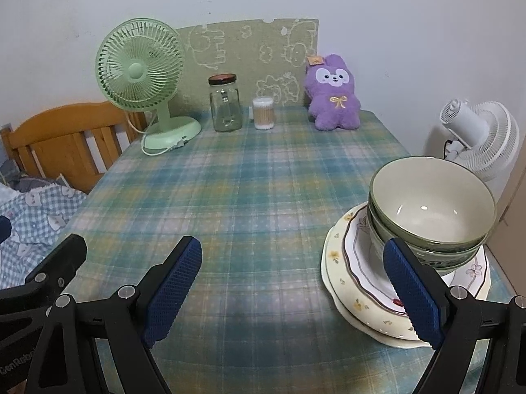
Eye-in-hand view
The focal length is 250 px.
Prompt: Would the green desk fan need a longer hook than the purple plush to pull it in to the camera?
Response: no

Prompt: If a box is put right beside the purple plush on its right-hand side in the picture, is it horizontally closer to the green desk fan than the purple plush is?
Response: no

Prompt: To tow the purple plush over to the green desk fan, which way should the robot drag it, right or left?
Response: left

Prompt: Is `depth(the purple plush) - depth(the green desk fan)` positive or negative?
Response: positive

